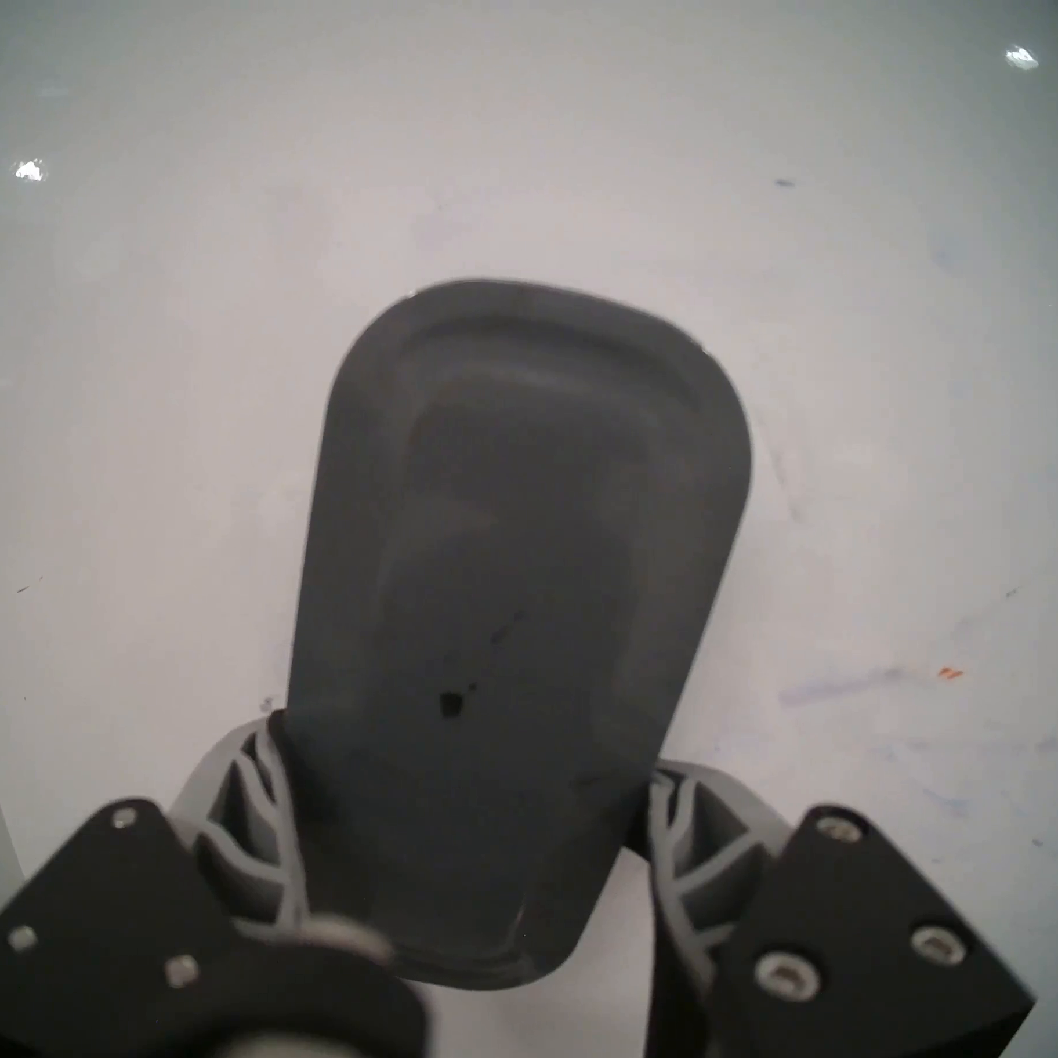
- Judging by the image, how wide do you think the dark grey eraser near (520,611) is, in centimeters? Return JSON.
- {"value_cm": 6.5}
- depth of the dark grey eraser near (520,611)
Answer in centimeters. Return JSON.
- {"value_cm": 8.6}
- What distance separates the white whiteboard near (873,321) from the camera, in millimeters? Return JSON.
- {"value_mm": 79}
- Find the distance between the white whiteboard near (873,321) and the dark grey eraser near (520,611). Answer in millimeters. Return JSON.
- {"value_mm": 71}
